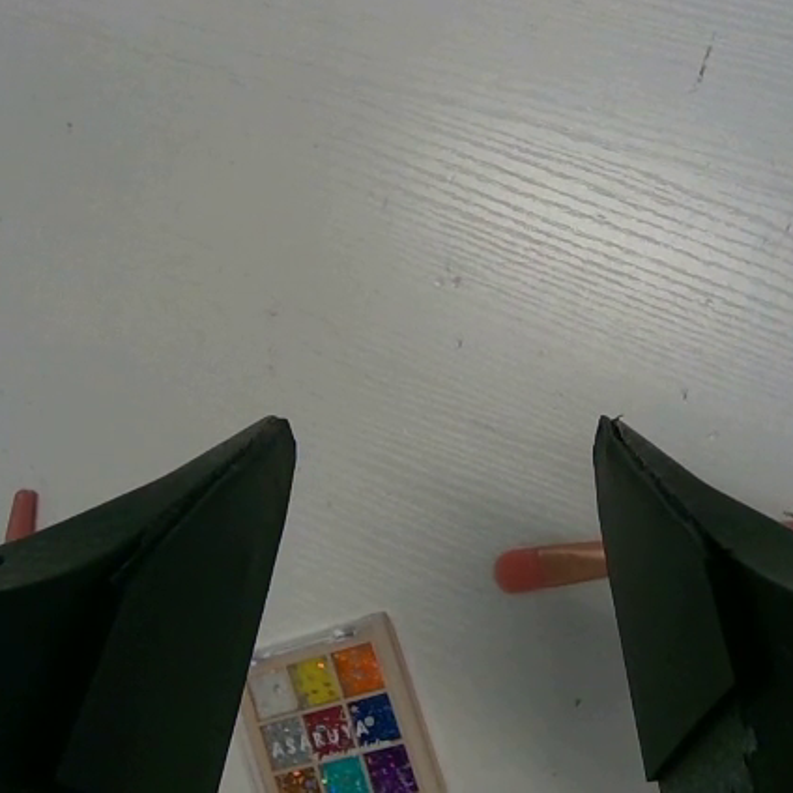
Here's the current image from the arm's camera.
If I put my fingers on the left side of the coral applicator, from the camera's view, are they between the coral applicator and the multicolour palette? yes
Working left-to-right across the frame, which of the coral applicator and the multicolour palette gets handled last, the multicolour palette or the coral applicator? the coral applicator
